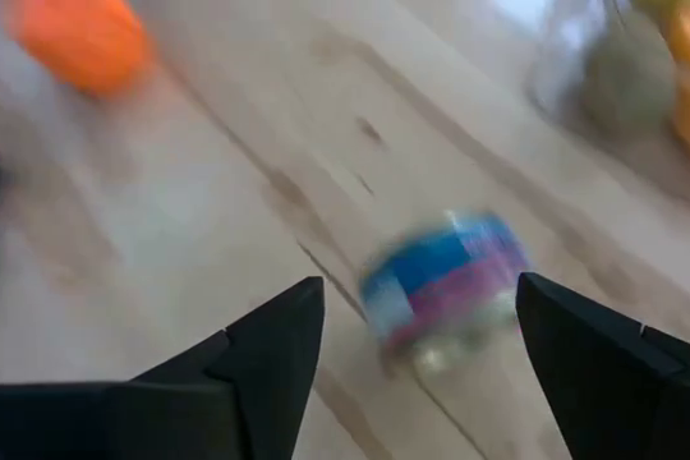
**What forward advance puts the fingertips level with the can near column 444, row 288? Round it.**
About 0.05 m along the axis.

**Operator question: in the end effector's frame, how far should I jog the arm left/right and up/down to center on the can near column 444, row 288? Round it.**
Go 0.01 m right and 0.02 m down.

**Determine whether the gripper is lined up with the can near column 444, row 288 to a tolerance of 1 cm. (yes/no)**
No.

